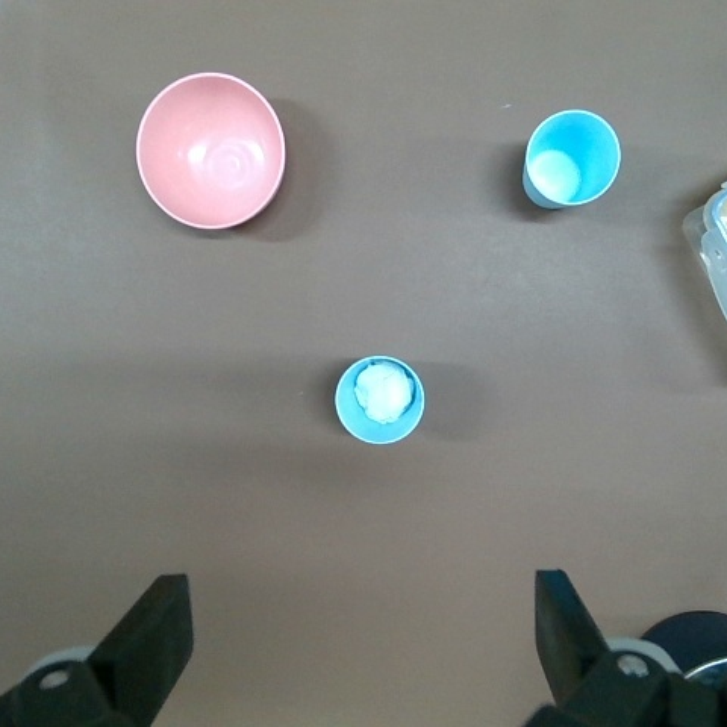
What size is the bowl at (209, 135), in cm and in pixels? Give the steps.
True size ≈ 13.5 cm
Opposite edges: (211, 73), (211, 227)
Size in pixels = 227 − 73 = 154 px
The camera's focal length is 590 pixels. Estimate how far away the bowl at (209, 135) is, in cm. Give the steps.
Distance from the camera = focal length × true size ÷ size in pixels = 590 × 13.5 ÷ 154 = 51.7 cm
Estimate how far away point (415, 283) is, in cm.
57.1
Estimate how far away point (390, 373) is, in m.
0.569
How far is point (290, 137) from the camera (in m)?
0.561
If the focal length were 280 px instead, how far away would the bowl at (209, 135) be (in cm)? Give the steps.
Distance from the camera = focal length × true size ÷ size in pixels = 280 × 13.5 ÷ 154 = 24.5 cm
